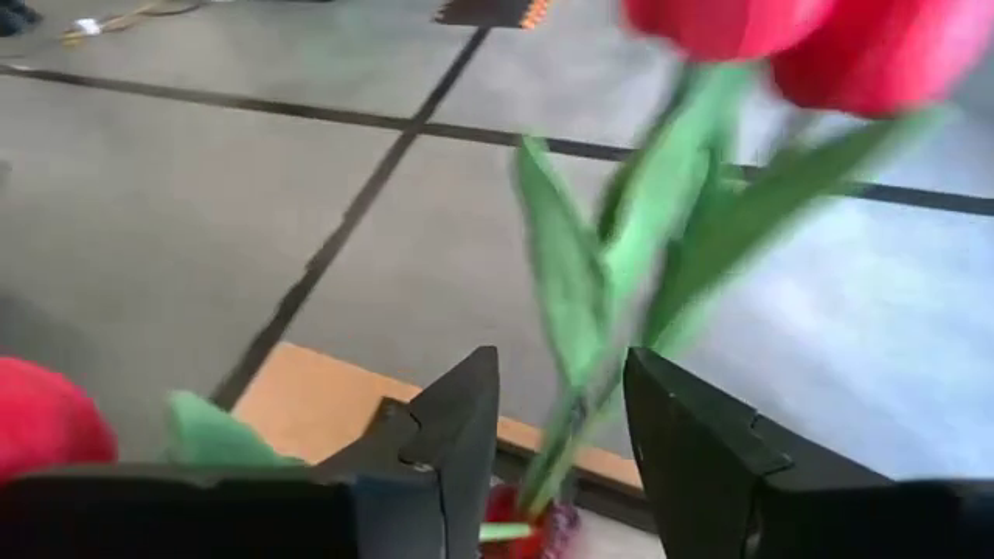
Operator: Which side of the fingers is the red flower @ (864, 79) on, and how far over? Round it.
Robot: 5 centimeters to the right.
